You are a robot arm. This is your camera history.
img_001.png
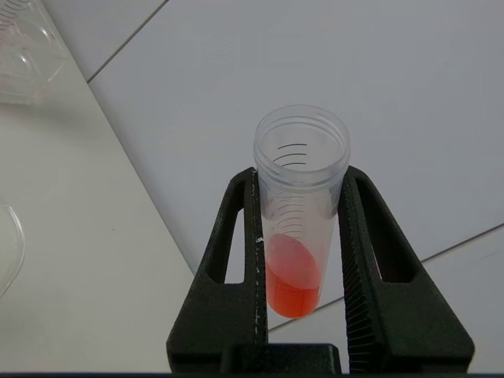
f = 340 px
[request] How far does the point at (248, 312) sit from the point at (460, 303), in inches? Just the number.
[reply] 13
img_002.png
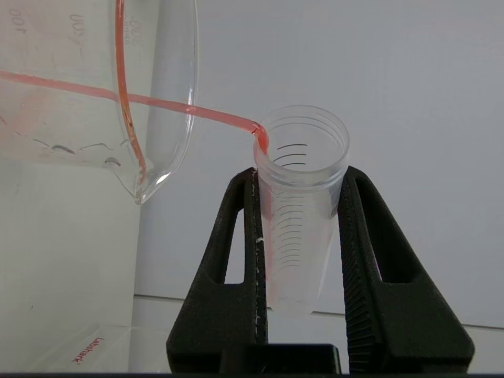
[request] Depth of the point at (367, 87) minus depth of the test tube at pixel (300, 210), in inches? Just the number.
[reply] 9
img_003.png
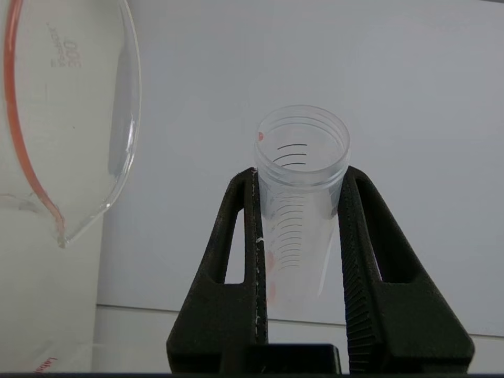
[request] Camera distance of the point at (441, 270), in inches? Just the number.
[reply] 16
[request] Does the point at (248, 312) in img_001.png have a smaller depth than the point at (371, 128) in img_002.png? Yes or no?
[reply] yes
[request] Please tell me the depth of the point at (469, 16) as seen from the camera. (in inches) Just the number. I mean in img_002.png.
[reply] 15
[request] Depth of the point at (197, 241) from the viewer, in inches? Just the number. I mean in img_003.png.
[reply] 16
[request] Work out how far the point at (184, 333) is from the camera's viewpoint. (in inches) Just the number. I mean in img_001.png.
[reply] 3
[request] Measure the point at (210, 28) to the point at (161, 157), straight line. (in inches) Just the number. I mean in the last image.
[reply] 6
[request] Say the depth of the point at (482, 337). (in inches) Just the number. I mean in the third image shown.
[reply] 16
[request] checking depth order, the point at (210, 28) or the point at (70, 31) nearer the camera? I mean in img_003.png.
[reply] point at (70, 31)
